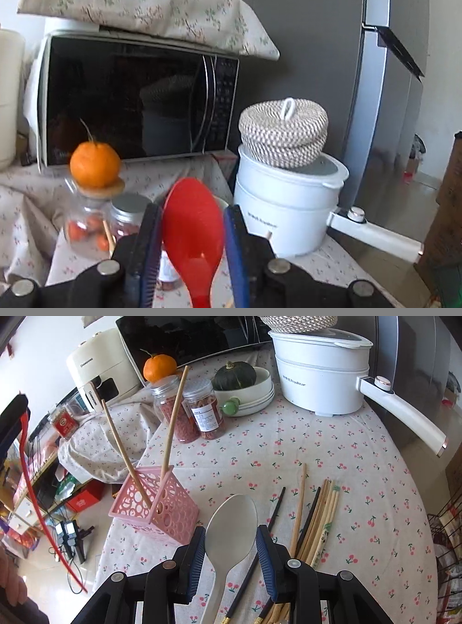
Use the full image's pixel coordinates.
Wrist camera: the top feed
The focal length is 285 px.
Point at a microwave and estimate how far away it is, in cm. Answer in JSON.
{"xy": [135, 100], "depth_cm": 55.9}
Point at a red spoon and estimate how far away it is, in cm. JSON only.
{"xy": [198, 248], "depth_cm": 11.4}
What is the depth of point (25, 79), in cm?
54.1
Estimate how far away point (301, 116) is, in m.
0.501
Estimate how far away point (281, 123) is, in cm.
48.0
